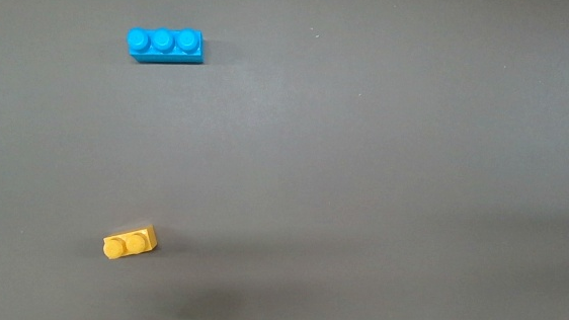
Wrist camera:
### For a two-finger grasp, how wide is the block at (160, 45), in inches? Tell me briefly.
About 1.7 inches.

